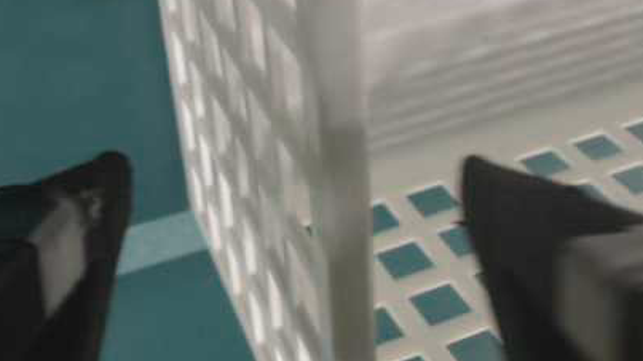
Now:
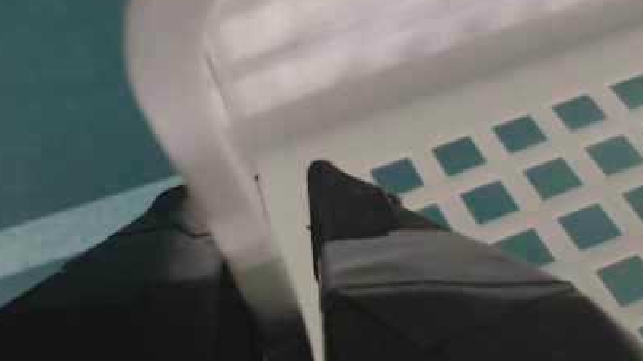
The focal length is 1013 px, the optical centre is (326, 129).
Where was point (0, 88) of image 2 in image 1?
[57, 103]
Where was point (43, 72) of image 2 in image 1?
[101, 90]
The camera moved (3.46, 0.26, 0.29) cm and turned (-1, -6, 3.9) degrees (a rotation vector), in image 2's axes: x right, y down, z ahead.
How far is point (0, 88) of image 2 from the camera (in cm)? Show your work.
In image 1: (57, 103)
Lens distortion: small
Without the rotation = (57, 103) rotated by (1, 6, -3.9) degrees = (166, 100)
Disparity in x = 166 - 0 = 166 px
Pixels from centre = 166 - 326 = -160 px
Depth = (focal length * move right - pixels from centre * move ahead) / disparity = (1013 * 3.46 - (-160) * 0.29) / 166 = (3504.98 - (-46.4)) / 166 = 3551.38 / 166 = 21.4 cm
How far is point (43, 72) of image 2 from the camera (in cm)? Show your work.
In image 1: (101, 90)
Lens distortion: small
Without the rotation = (101, 90) rotated by (1, 6, -3.9) degrees = (207, 85)
Disparity in x = 207 - 43 = 164 px
Pixels from centre = 207 - 326 = -119 px
Depth = (focal length * move right - pixels from centre * move ahead) / disparity = (1013 * 3.46 - (-119) * 0.29) / 164 = (3504.98 - (-34.51)) / 164 = 3539.49 / 164 = 21.6 cm
